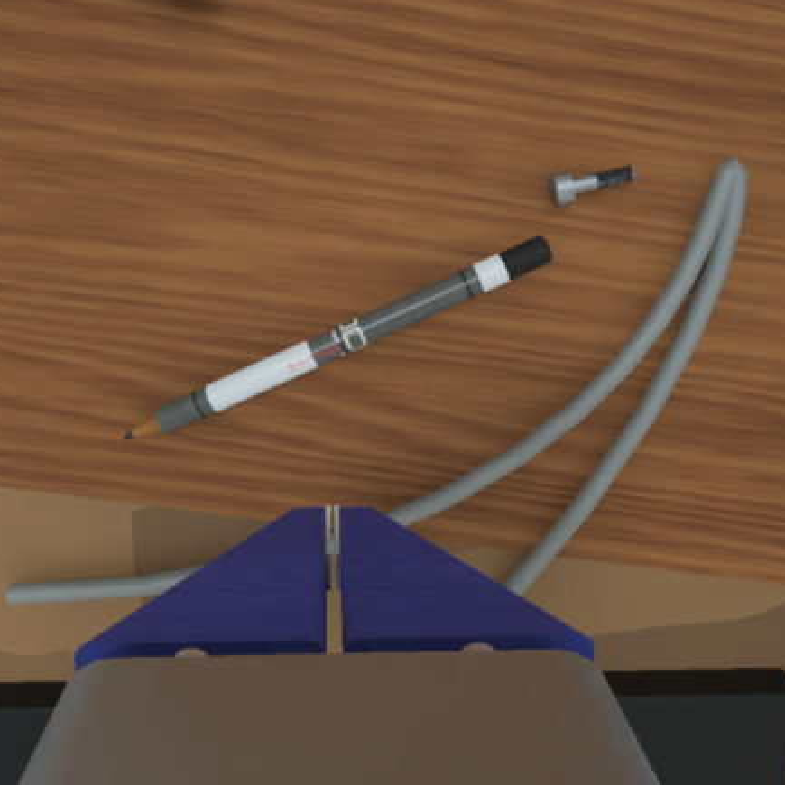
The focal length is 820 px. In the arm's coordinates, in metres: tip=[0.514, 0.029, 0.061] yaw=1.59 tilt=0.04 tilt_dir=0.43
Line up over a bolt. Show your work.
Bolt: at (585, 183)
Going straight down, the gripper lands at: (324, 365)
Offset right in the image ≈ 0.076 m
Offset up in the image ≈ 0.056 m
Image right, in the arm's axes = (cos(yaw), sin(yaw)) = (cos(1.59), sin(1.59)) = (-0.019, 1.000)
Image up, in the arm's axes = (-sin(yaw), cos(yaw)) = (-1.000, -0.019)
Move = offset right * image right + offset up * image up = 0.076 * (-0.019, 1.000) + 0.056 * (-1.000, -0.019) = (-0.057, 0.075) m
Target = tip + move = (0.514, 0.029) + (-0.057, 0.075) = (0.457, 0.104) m
Distance to move = sqrt((-0.057)^2 + 0.075^2) = 0.094 m
Lined up to begin with (within 0.02 m)? 0.094 >= 0.02, so no
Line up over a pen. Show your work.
Pen: at (347, 338)
Going straight down, the gripper lands at: (324, 365)
Offset right in the image ≈ 0.007 m
Offset up in the image ≈ 0.012 m
Image right, in the arm's axes = (cos(yaw), sin(yaw)) = (cos(1.59), sin(1.59)) = (-0.019, 1.000)
Image up, in the arm's axes = (-sin(yaw), cos(yaw)) = (-1.000, -0.019)
Move = offset right * image right + offset up * image up = 0.007 * (-0.019, 1.000) + 0.012 * (-1.000, -0.019) = (-0.012, 0.007) m
Target = tip + move = (0.514, 0.029) + (-0.012, 0.007) = (0.502, 0.036) m
Distance to move = sqrt((-0.012)^2 + 0.007^2) = 0.014 m
Lined up to begin with (within 0.02 m)? 0.014 < 0.02, so yes
